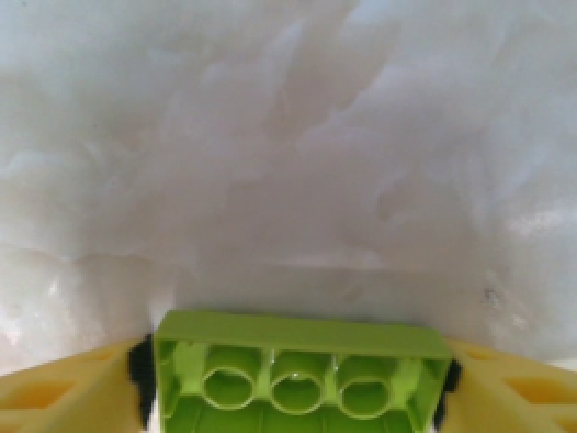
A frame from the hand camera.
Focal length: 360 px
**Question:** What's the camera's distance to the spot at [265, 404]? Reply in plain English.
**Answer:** Judging by eye, the spot at [265, 404] is 90 millimeters from the camera.

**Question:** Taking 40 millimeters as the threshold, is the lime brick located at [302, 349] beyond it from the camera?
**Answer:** yes

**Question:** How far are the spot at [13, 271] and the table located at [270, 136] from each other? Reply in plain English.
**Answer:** In the real scene, the spot at [13, 271] and the table located at [270, 136] are separated by 71 millimeters, point to point.

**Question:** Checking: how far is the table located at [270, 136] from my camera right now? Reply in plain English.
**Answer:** Along the camera's viewing axis, the table located at [270, 136] is 73 millimeters out.

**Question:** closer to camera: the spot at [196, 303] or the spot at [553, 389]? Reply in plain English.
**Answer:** When the spot at [196, 303] and the spot at [553, 389] are compared by distance to the camera, the closer is the spot at [553, 389].

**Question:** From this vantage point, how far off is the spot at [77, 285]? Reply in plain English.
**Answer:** Measured from the camera, the spot at [77, 285] is 86 millimeters away.

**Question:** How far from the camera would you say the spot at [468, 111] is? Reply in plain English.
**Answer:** Looking through the camera, the spot at [468, 111] is about 70 millimeters away.

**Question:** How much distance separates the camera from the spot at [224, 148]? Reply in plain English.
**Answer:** The spot at [224, 148] appears at a camera distance of 74 millimeters.

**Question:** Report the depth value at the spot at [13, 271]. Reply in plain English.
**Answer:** Looking through the camera, the spot at [13, 271] is about 85 millimeters away.

